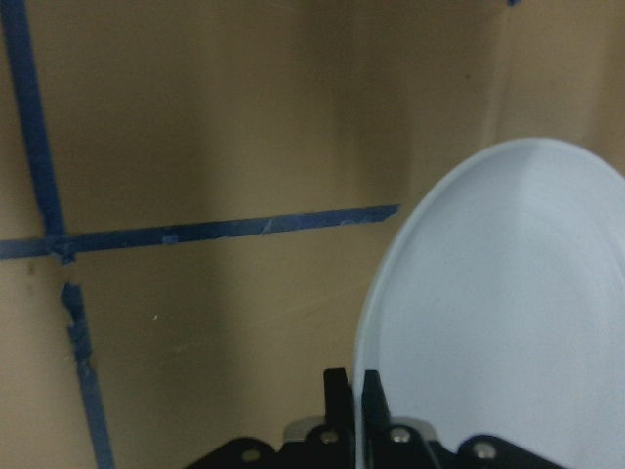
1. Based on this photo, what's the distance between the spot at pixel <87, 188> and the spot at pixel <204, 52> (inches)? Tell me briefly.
Around 3.4 in, point to point.
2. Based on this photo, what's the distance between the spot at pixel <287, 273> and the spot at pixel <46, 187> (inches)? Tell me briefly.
Around 5.2 in, point to point.
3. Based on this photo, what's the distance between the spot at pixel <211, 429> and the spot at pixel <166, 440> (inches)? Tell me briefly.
Around 1.1 in, point to point.
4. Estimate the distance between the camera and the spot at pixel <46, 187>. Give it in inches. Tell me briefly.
I'd say 8.5 in.
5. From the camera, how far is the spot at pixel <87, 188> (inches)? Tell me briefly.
Estimated at 8.7 in.
